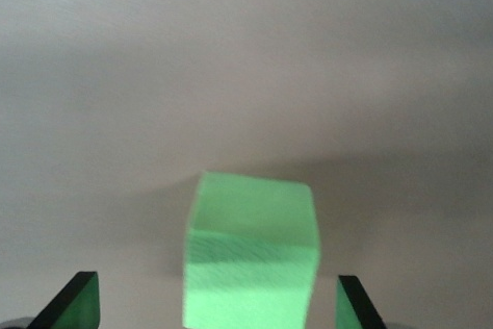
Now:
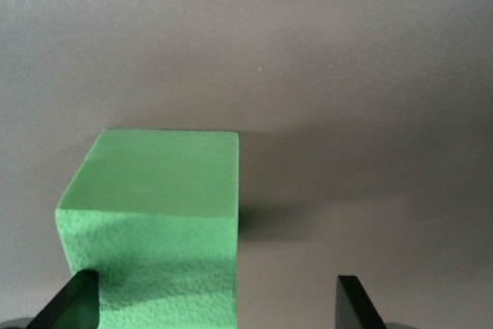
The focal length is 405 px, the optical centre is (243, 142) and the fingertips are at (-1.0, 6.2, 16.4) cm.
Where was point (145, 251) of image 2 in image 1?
[246, 268]
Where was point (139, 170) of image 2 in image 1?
[241, 206]
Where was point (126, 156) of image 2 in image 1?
[228, 194]
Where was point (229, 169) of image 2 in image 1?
[307, 211]
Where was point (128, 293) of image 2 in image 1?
[224, 300]
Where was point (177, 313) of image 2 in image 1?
[257, 321]
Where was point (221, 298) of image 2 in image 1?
[294, 311]
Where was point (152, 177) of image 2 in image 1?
[252, 213]
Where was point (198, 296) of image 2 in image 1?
[277, 308]
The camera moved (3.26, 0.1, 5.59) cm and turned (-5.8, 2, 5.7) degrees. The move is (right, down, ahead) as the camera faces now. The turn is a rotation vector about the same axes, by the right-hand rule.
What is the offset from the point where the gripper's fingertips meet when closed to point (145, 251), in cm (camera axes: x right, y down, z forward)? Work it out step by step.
Match in image 1: (246, 268)
Lens distortion: small
Corrected for the turn = (246, 268) rotated by (5.8, -2, -5.7) degrees = (242, 224)
Parallax in x = 242 − 145 = 97 px
Pixels from centre = 242 − 243 = -1 px
Depth = (focal length × move right − pixels from centre × move ahead) / parallax = (405 × 3.26 − (-1) × 5.59) / 97 = (1320.3 − (-5.59)) / 97 = 1325.89 / 97 = 13.7 cm
Right of the camera = (x − centre x) × depth / focal length = (145 − 243) × 13.7 / 405 = -3.3 cm
Down from the camera = (y − centre y) × depth / focal length = (251 − 142) × 13.7 / 405 = 3.7 cm
From the fingertips = (right, down, depth) − fingertips = (-3.3, 3.7, 13.7) − (-1.0, 6.2, 16.4) = (-2.3, -2.5, -2.7) cm
Between the fingers? no
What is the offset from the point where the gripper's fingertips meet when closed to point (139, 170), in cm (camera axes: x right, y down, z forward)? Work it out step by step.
Match in image 1: (241, 206)
Lens distortion: small
Corrected for the turn = (241, 206) rotated by (5.8, -2, -5.7) degrees = (231, 165)
Parallax in x = 231 − 139 = 92 px
Pixels from centre = 231 − 243 = -12 px
Depth = (focal length × move right − pixels from centre × move ahead) / parallax = (405 × 3.26 − (-12) × 5.59) / 92 = (1320.3 − (-67.08)) / 92 = 1387.38 / 92 = 15.1 cm
Right of the camera = (x − centre x) × depth / focal length = (139 − 243) × 15.1 / 405 = -3.9 cm
Down from the camera = (y − centre y) × depth / focal length = (170 − 142) × 15.1 / 405 = 1.0 cm
From the fingertips = (right, down, depth) − fingertips = (-3.9, 1.0, 15.1) − (-1.0, 6.2, 16.4) = (-2.9, -5.2, -1.3) cm
Between the fingers? no
